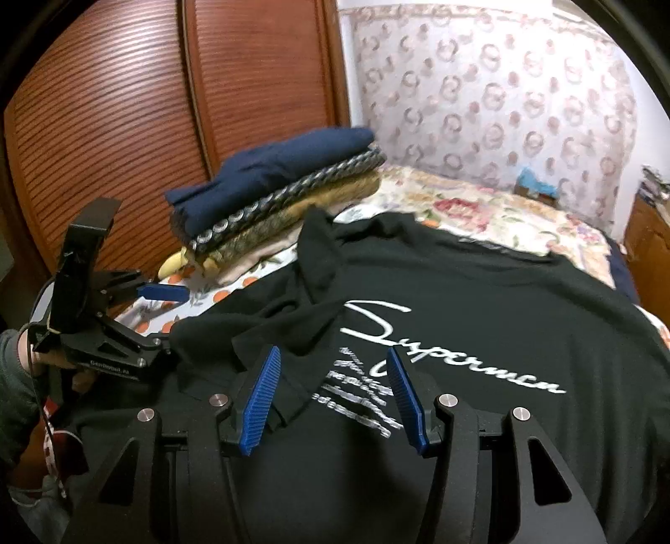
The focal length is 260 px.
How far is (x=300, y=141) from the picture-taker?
36.6 cm

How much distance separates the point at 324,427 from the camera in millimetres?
165

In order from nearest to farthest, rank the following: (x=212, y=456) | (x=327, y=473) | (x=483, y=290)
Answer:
(x=212, y=456) → (x=327, y=473) → (x=483, y=290)

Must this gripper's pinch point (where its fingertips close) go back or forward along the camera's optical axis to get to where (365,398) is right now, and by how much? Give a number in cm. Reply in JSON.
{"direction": "forward", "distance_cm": 4.9}

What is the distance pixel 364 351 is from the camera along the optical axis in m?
0.213

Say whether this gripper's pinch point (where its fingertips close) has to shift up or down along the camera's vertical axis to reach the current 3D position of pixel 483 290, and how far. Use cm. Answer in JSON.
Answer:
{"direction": "up", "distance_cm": 3.4}

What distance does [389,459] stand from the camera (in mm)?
141

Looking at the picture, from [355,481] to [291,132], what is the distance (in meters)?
1.224

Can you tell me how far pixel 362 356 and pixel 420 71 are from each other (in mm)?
2222

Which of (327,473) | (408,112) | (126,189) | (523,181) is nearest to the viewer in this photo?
(327,473)

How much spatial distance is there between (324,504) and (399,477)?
0.049 metres

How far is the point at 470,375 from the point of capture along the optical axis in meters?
0.177

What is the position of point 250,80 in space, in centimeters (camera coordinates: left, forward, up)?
(30.8, 73.1, 78.7)

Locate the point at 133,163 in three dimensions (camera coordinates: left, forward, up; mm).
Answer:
(555, 519, 349)

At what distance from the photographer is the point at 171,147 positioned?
0.602 metres

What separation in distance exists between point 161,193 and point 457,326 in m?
0.811

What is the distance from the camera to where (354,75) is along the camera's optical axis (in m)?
1.720

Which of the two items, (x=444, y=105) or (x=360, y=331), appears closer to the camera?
(x=360, y=331)

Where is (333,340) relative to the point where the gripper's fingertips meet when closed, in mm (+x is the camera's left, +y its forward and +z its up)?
(-1, 97, -9)

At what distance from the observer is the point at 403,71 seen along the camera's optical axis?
1.510 metres

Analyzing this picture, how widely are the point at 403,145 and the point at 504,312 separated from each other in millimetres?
2171

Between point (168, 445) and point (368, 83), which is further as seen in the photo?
point (368, 83)

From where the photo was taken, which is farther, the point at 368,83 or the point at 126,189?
the point at 368,83

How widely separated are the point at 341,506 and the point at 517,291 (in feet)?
0.878

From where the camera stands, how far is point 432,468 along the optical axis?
130 mm

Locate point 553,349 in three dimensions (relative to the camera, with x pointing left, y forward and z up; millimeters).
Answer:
(-204, 174, -57)

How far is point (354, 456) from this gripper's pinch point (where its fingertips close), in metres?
0.076
